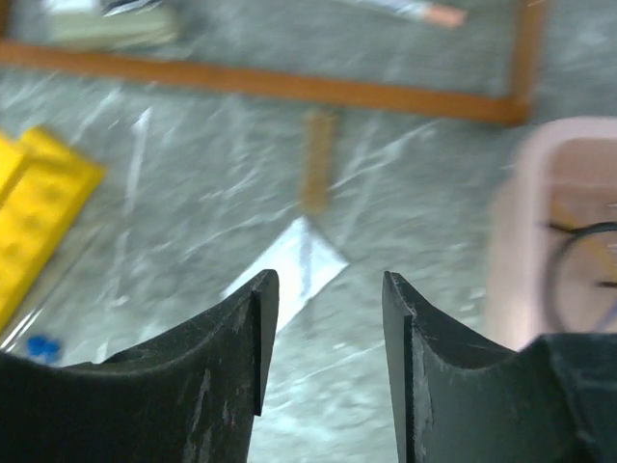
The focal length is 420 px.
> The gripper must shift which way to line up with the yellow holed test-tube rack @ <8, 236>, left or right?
left
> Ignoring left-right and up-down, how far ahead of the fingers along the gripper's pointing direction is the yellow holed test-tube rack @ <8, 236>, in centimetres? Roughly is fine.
15
